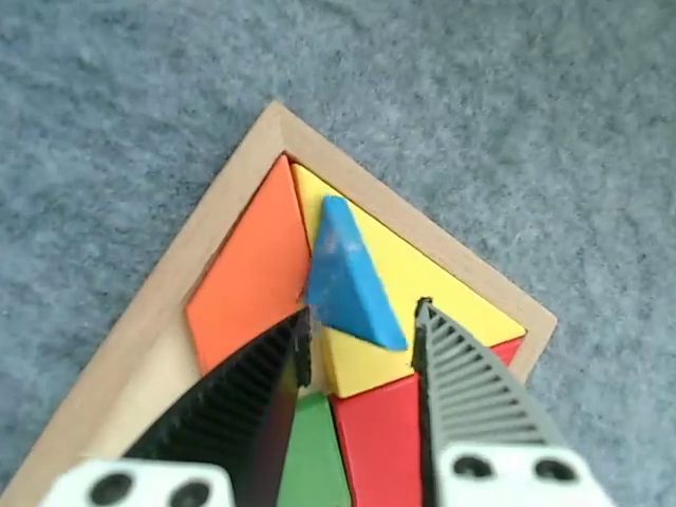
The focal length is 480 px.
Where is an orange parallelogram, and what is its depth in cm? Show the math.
Location: (247, 269)
Edges: (202, 372), (301, 212)
Size in the image = sqrt((301 - 202)**2 + (372 - 212)**2) = 188 px
Physical size ~ 5.0 cm
Depth = focal length * physical size / size in the image = 480 * 5.0 / 188 = 12.8 cm
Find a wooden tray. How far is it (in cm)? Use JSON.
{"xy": [148, 300], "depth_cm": 11.9}
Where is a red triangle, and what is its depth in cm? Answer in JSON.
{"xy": [380, 439], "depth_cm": 14.1}
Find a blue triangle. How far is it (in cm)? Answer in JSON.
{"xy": [346, 277], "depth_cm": 11.6}
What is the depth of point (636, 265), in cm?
18.8
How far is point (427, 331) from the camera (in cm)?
11.2
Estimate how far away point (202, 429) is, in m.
0.087
